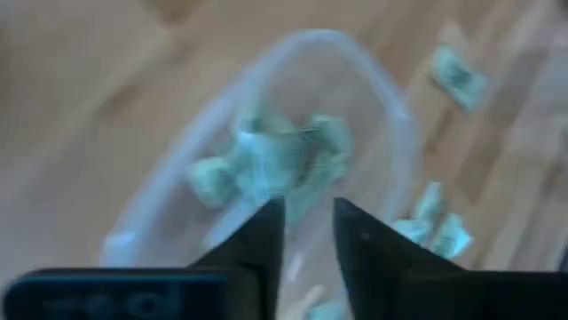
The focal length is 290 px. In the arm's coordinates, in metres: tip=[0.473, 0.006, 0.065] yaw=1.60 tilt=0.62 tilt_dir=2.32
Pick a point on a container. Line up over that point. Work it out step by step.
Container: pixel (316, 76)
Spot straight below the gripper: (255, 200)
Error right in the picture ≈ 0.037 m
Error up in the picture ≈ 0.075 m
Picture right, in the arm's axes = (cos(yaw), sin(yaw)) = (cos(1.60), sin(1.60)) = (-0.029, 1.000)
Picture up, in the arm's axes = (-sin(yaw), cos(yaw)) = (-1.000, -0.029)
Move = error right × picture right + error up × picture up = 0.037 × (-0.029, 1.000) + 0.075 × (-1.000, -0.029) = (-0.076, 0.035) m
Target = tip + move = (0.473, 0.006) + (-0.076, 0.035) = (0.397, 0.041) m
Distance to move = √((-0.076)² + 0.035²) = 0.084 m
Already lined up (within 0.02 m)? 0.084 ≥ 0.02, so no
